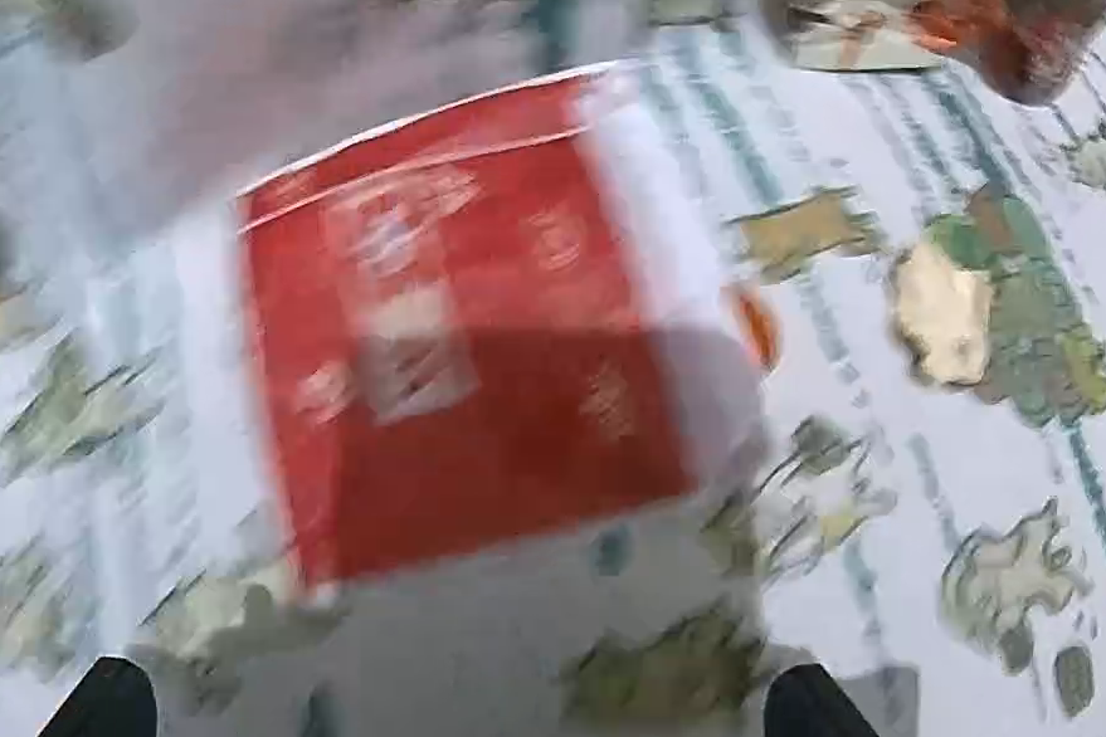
In this image, the depth of the red packet at (461, 379) is roughly 17.8 cm.
